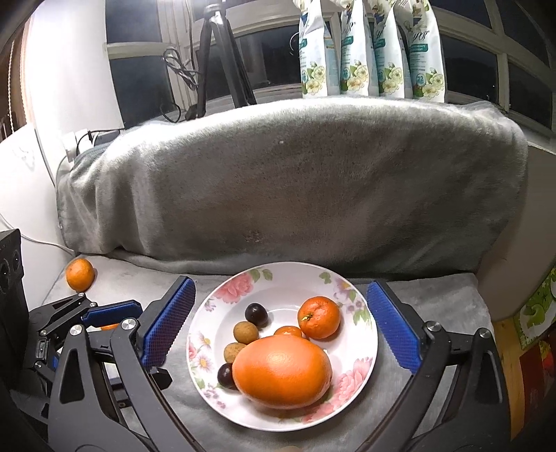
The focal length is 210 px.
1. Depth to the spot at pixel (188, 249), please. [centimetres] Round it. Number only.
28
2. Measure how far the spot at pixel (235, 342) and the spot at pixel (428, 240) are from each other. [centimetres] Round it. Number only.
23
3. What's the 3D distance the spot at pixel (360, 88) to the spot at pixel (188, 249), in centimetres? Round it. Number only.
34
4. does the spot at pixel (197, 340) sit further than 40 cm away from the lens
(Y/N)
N
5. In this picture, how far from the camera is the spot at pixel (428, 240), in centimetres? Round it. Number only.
19
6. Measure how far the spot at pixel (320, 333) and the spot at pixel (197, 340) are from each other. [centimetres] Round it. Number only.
12
